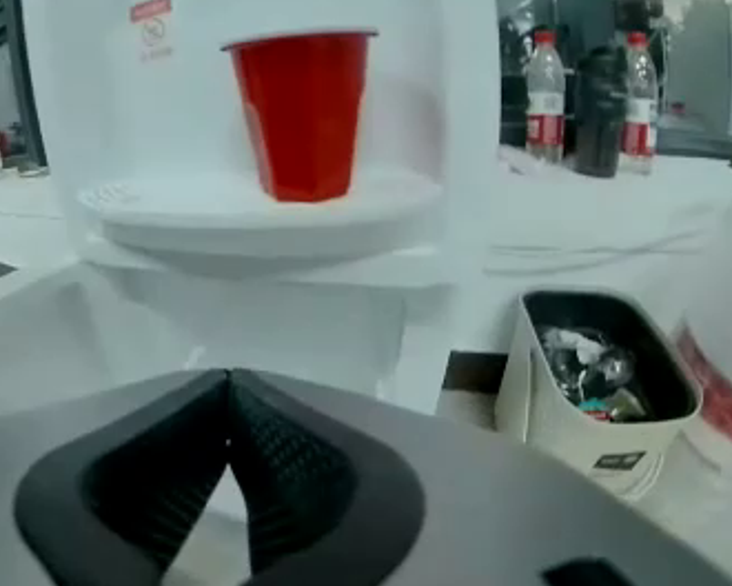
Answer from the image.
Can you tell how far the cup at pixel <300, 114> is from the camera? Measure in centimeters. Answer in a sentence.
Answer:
The z-distance from the camera to the cup at pixel <300, 114> is 12.3 cm.
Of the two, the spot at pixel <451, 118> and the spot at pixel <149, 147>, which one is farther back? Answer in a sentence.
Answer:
Between the spot at pixel <149, 147> and the spot at pixel <451, 118>, the one that lies farther from the camera is the spot at pixel <149, 147>.
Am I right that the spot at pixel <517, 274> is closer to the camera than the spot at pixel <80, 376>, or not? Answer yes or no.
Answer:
no
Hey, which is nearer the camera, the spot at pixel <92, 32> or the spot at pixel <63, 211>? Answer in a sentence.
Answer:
For the spot at pixel <92, 32> versus the spot at pixel <63, 211>, closer to the camera is the spot at pixel <92, 32>.
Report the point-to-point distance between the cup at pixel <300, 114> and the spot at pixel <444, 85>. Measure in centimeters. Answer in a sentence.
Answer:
The segment joining the cup at pixel <300, 114> and the spot at pixel <444, 85> has a length of 7.5 cm.
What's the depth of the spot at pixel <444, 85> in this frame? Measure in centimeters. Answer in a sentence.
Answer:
The spot at pixel <444, 85> has a depth from the camera of 14.8 cm.
